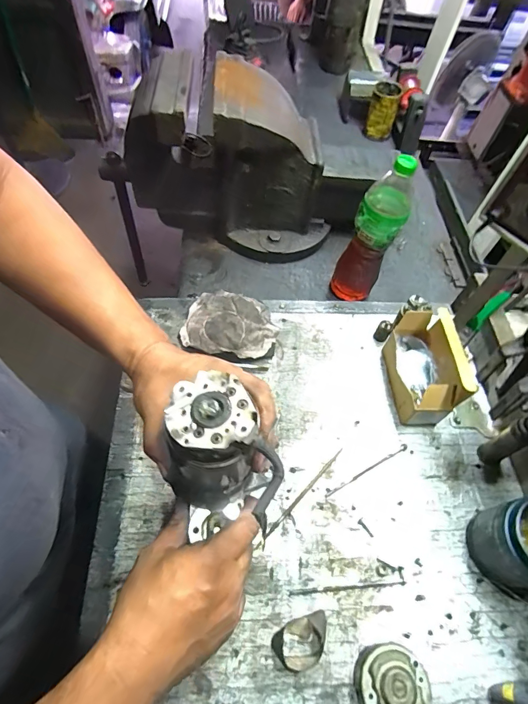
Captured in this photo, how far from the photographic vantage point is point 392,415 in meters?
0.607

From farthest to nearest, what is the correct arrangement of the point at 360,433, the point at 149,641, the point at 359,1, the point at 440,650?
the point at 359,1 → the point at 360,433 → the point at 440,650 → the point at 149,641

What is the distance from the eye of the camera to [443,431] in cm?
59.6

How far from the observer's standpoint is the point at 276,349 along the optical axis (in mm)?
651

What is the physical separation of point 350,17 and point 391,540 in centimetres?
123.1

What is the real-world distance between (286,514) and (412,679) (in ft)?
0.685

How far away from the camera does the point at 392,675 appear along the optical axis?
408mm

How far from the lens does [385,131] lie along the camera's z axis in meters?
1.024

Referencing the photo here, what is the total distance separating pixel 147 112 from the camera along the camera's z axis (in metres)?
0.564

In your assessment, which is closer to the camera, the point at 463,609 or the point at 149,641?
the point at 149,641

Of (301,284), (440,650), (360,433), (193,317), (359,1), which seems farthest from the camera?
(359,1)

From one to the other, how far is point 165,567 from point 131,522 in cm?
21.6

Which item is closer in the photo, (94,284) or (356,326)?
(94,284)

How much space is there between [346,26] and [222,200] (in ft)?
2.419

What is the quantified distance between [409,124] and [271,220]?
1.705ft

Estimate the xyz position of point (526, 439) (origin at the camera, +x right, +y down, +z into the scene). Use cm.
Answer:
(33.7, 11.2, 50.3)

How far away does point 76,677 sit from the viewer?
0.261 metres

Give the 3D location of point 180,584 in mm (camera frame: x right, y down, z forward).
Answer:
(-64, 177, 298)

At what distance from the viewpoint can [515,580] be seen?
17.85 inches

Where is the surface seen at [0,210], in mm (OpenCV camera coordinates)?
(-235, -126, 349)

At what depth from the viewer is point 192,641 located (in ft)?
0.948

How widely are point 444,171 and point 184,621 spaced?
57.80 inches
